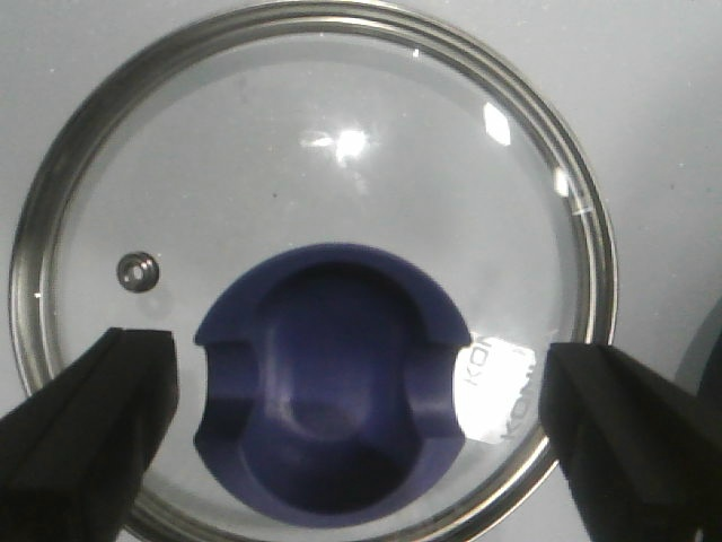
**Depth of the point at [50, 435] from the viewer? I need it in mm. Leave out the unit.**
75

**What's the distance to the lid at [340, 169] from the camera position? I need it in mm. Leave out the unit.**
166

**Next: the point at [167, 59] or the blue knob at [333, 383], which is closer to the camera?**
blue knob at [333, 383]

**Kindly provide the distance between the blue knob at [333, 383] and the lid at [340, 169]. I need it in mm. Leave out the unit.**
67

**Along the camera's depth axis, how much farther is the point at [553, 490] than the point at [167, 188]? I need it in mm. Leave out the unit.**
29

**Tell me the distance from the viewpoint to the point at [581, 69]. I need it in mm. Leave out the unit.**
168

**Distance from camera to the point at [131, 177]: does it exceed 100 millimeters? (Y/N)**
Y

